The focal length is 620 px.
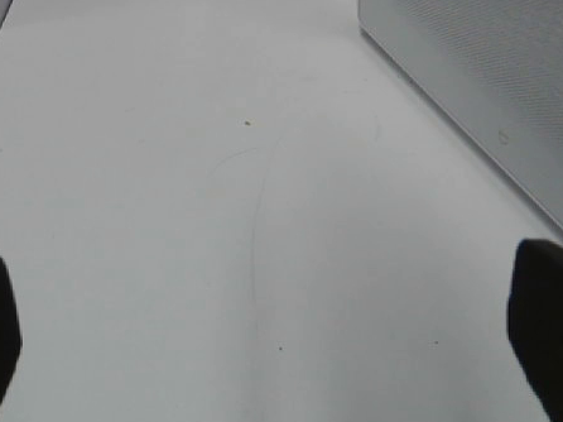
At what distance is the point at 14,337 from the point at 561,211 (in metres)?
0.350

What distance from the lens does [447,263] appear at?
405 mm

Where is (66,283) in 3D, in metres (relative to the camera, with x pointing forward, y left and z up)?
(0.422, 0.144, -0.048)

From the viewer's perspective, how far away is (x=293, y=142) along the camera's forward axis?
0.473 metres

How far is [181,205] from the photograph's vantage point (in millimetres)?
449

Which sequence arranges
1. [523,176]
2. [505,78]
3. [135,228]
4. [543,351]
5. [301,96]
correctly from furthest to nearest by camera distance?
[301,96] > [135,228] > [523,176] > [505,78] > [543,351]

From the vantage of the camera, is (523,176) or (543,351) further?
(523,176)

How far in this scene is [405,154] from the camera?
45.7 cm

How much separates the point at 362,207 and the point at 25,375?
0.239 m

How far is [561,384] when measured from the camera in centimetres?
11.0

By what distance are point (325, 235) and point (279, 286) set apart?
47 mm

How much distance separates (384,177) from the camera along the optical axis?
0.447m

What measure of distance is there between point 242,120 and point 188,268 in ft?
0.439

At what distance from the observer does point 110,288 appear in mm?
417

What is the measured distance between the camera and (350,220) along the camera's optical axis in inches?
16.92

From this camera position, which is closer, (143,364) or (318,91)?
(143,364)

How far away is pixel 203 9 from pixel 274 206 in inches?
9.46

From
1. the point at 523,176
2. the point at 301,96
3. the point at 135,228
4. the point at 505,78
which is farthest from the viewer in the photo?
the point at 301,96

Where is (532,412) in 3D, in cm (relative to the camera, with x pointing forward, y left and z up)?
(35.3, -13.4, -10.7)

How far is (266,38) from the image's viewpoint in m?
0.543

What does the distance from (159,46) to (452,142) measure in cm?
27.1

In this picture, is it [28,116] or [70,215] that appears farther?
[28,116]

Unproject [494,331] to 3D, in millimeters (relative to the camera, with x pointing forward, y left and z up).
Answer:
(379, -124, -69)
